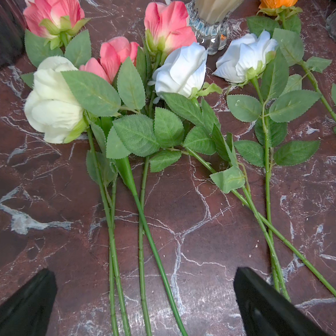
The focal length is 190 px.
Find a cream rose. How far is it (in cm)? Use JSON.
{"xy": [53, 99], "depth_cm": 18.9}
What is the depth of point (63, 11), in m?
0.239
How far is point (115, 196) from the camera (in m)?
0.231
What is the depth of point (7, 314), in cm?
6.5
